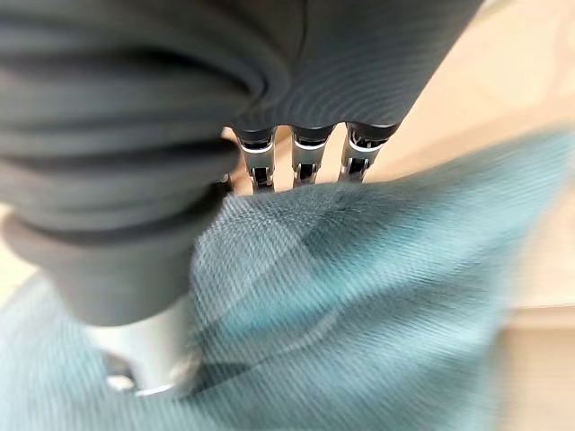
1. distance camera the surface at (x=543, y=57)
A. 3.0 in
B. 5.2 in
B.
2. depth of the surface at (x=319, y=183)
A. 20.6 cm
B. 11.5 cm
B.
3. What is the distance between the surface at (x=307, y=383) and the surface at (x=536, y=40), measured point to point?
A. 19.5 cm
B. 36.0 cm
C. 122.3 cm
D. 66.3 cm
A.
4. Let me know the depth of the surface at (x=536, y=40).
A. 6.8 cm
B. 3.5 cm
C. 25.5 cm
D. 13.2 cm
D.
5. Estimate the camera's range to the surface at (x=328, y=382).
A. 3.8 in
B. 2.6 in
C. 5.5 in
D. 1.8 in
A.
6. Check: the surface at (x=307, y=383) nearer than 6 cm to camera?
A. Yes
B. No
B.
